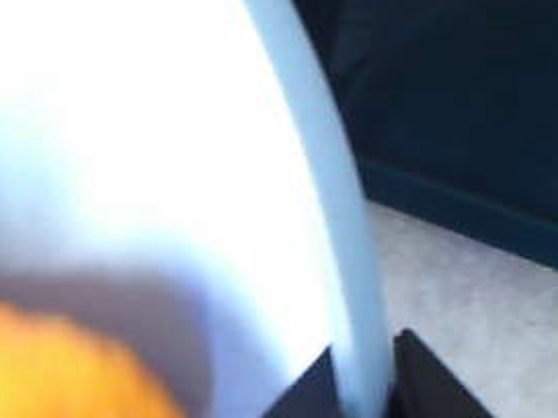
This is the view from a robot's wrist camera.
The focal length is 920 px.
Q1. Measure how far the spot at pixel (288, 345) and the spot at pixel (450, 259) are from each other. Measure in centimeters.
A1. About 12.7 cm.

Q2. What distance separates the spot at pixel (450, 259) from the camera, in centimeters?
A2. About 24.7 cm.

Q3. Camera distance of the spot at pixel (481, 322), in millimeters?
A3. About 242 mm.

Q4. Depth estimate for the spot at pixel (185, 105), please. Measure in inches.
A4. About 5.1 in.

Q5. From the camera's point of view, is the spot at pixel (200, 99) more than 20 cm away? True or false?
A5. False.

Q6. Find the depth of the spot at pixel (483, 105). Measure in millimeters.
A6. About 235 mm.

